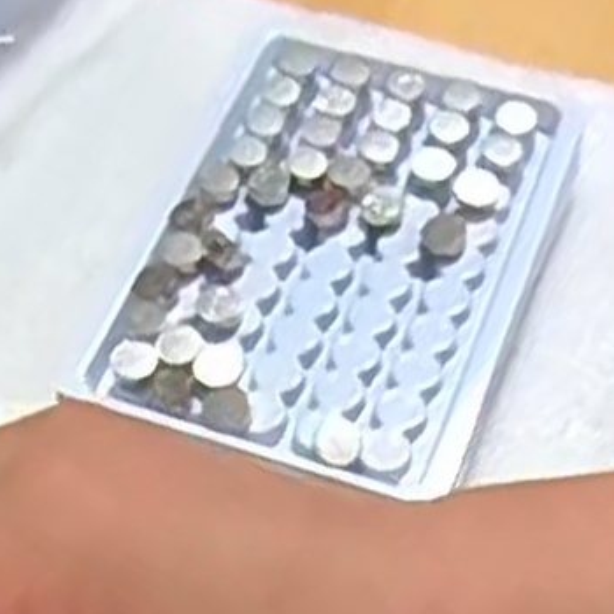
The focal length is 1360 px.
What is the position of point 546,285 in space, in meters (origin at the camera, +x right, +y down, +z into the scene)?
(0.063, -0.006, 0.355)

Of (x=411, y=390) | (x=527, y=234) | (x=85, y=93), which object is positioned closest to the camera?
(x=411, y=390)

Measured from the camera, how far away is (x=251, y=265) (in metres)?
0.34

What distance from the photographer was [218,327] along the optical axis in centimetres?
33.1

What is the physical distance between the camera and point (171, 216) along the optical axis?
34.6cm

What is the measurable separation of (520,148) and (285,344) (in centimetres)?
8.5

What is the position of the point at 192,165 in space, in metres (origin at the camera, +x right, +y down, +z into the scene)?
(-0.030, -0.037, 0.357)

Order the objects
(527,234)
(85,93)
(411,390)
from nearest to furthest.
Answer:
(411,390) < (527,234) < (85,93)

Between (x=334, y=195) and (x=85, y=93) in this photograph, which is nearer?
(x=334, y=195)

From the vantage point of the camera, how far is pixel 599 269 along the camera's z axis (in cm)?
36.5

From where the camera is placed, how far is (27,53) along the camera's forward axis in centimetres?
40.5

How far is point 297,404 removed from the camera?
32.0 cm

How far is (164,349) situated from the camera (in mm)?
325

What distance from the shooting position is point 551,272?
1.173 ft

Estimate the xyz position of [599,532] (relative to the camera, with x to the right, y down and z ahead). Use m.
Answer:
(0.050, 0.039, 0.231)

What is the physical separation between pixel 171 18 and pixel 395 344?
13.8cm

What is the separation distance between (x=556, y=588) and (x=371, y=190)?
0.15 m

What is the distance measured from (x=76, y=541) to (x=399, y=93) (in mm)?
213

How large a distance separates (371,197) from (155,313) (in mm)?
64

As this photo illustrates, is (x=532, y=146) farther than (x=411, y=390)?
Yes

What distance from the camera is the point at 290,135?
14.35 inches

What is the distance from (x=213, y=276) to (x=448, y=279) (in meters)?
0.06

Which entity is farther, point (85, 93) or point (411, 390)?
point (85, 93)
